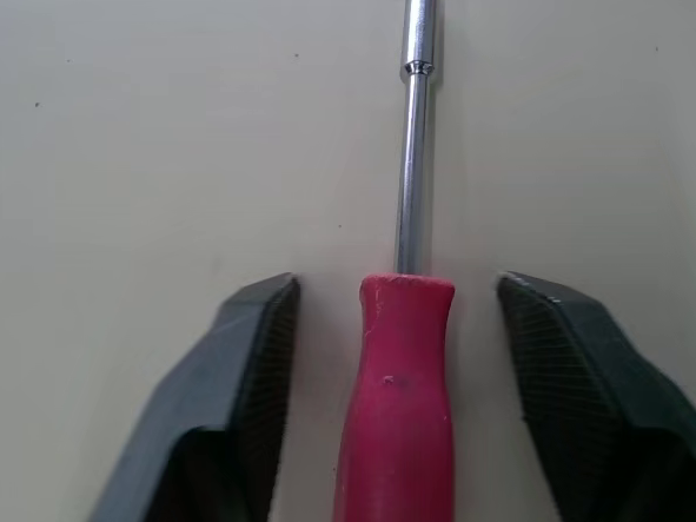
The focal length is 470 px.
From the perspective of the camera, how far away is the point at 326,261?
0.344ft

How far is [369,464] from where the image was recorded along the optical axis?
0.263 feet

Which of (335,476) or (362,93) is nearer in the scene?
(335,476)

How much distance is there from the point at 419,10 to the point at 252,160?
56 mm

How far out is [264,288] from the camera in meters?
0.10

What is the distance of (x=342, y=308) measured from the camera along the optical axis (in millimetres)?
102

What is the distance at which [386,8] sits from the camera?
0.403 feet

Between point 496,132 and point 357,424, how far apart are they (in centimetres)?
7.4

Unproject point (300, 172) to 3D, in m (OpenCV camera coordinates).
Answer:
(-0.011, -0.021, 0.111)

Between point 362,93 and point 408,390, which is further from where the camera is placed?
point 362,93

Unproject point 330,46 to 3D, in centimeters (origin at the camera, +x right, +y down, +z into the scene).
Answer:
(-0.5, -5.6, 12.0)

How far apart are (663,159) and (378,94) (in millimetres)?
70

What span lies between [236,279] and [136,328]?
0.02 metres

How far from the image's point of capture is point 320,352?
10.0 cm

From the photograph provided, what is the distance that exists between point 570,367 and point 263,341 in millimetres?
48

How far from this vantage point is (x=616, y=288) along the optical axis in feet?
0.33

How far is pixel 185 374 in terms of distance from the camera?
0.07 m

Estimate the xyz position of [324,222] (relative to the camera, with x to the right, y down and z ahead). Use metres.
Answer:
(-0.005, -0.009, 0.107)

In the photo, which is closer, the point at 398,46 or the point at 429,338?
the point at 429,338

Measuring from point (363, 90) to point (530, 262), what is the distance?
2.31 inches

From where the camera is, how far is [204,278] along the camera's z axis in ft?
0.34
